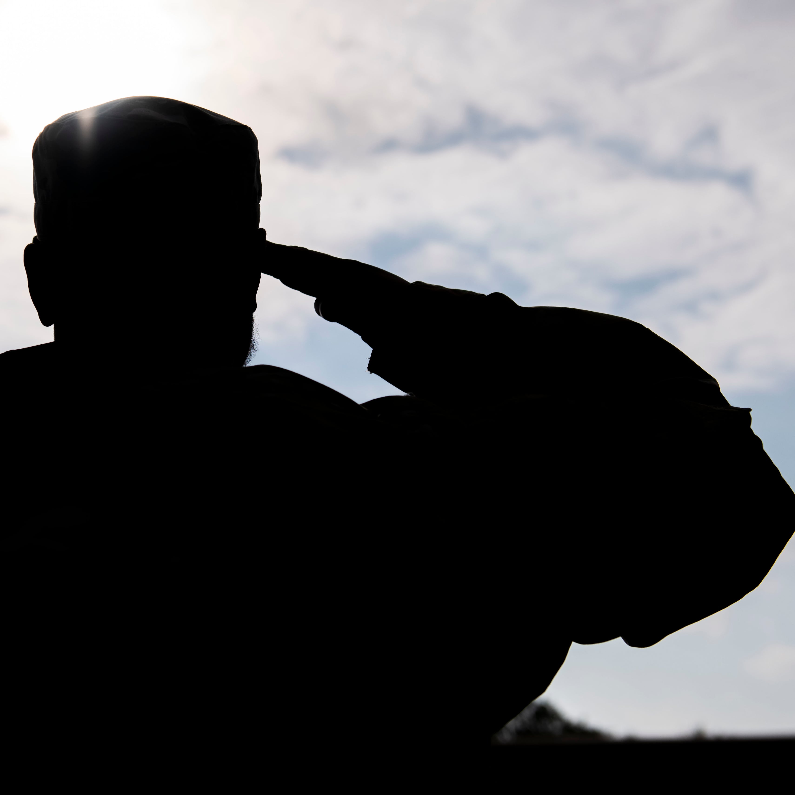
measured depth of the patrol cap ... 1072 mm
